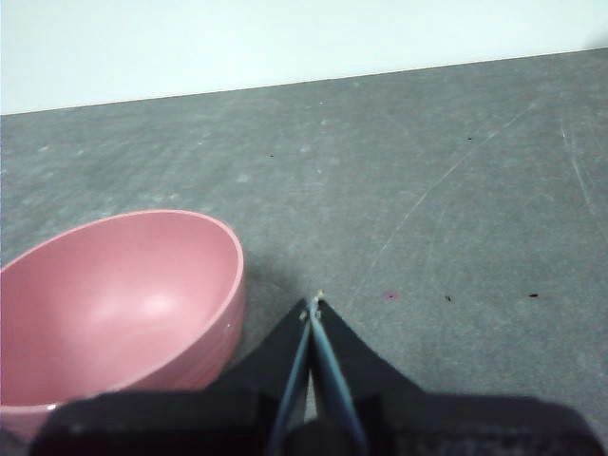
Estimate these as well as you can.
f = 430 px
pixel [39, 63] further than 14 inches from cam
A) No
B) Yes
B) Yes
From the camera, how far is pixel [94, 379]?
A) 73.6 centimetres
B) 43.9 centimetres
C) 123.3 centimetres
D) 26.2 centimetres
D) 26.2 centimetres
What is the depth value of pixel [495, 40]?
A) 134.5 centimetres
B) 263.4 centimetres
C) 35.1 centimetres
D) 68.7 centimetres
D) 68.7 centimetres
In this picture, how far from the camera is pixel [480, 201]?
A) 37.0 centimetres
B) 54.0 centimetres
A) 37.0 centimetres
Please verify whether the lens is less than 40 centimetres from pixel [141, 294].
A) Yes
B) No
A) Yes
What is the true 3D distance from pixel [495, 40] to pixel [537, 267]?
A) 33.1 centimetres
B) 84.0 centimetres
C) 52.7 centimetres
C) 52.7 centimetres
